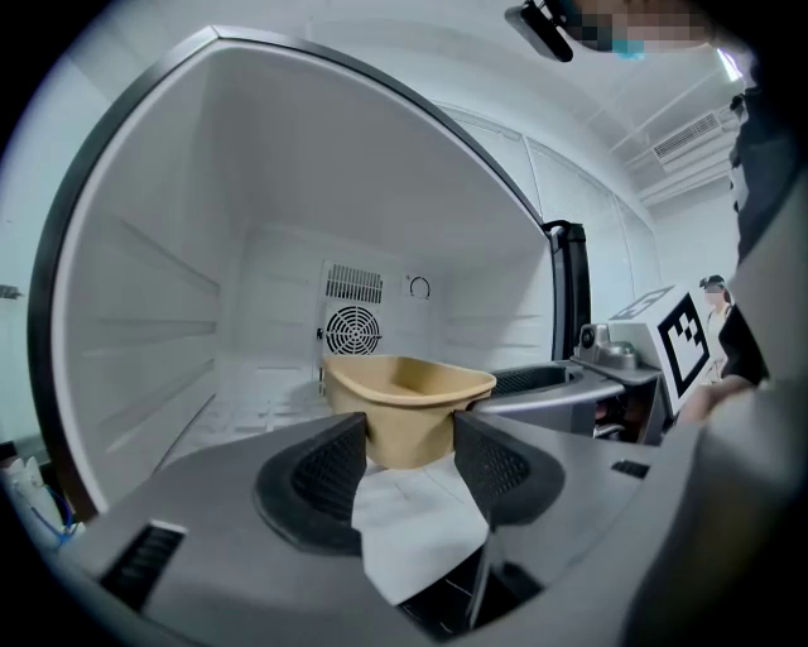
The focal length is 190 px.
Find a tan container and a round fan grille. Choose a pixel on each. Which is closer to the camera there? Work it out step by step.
Tan container: pixel (408, 398), depth: about 8.8 cm
Round fan grille: pixel (351, 331), depth: about 26.8 cm
Comparison: 8.8 < 26.8
Closer to the camera: tan container
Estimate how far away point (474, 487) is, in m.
0.070
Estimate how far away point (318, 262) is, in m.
0.249
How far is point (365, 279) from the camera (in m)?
0.292
